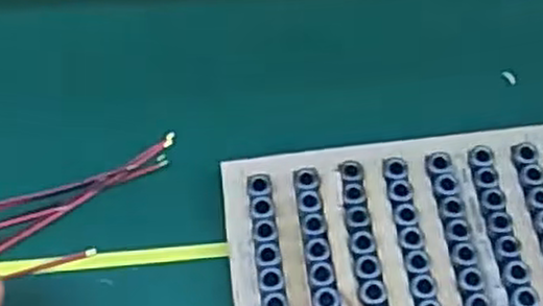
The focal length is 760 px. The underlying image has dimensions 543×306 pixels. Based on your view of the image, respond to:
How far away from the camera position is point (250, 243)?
0.496 metres

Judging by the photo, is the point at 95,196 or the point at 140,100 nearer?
the point at 95,196

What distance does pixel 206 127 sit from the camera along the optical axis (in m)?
0.753

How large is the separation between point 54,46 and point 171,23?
0.363 ft

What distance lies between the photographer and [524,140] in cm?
52.5

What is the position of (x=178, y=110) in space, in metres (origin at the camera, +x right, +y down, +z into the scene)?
(-0.090, -0.041, 0.757)

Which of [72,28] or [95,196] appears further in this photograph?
[72,28]

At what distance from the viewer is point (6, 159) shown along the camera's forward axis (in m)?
0.719

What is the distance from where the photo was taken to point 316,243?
19.23 inches

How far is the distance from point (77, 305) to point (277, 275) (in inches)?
5.26

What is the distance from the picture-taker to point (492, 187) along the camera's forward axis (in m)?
0.501

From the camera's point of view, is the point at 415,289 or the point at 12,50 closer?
the point at 415,289

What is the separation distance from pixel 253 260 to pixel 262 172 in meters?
0.064

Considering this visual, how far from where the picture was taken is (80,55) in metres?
0.752

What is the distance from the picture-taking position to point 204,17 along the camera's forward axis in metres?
0.761

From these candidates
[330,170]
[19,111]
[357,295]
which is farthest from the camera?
[19,111]

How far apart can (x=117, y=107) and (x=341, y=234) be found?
338mm

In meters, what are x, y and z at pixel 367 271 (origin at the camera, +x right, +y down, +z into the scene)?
(0.061, 0.075, 0.477)

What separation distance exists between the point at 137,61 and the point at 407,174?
34.7cm

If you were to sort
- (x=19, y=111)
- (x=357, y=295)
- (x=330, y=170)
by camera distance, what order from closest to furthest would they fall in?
(x=357, y=295) → (x=330, y=170) → (x=19, y=111)

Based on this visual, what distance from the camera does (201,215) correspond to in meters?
0.518

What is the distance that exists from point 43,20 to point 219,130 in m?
0.191

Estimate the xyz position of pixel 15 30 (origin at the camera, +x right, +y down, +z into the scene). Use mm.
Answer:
(-234, -111, 737)
